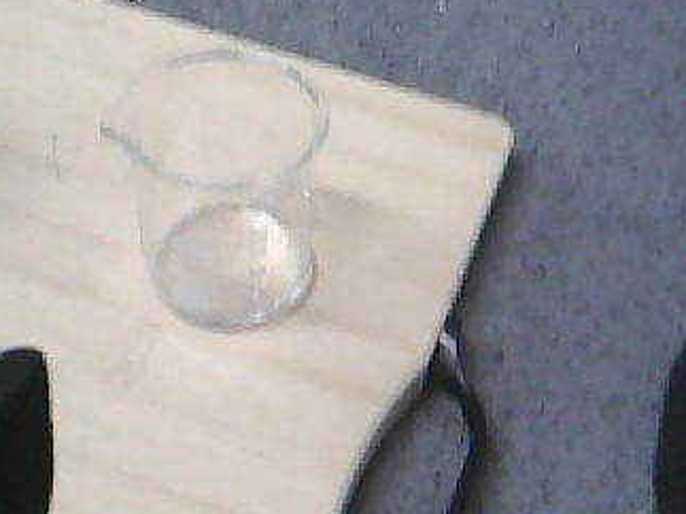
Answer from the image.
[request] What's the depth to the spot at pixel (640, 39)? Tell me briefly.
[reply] 39.6 cm or so.
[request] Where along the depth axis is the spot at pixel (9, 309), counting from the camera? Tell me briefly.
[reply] 27.6 cm.
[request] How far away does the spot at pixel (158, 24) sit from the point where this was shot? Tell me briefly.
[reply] 35.2 cm from the camera.
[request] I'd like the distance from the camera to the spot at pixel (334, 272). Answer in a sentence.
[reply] The depth is 29.1 cm.
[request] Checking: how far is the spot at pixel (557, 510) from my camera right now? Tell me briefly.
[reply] About 27.1 cm from the camera.
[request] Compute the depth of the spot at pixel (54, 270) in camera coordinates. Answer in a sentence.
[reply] It's about 28.5 cm away.
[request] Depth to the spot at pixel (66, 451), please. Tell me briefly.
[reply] Close to 25.2 cm.
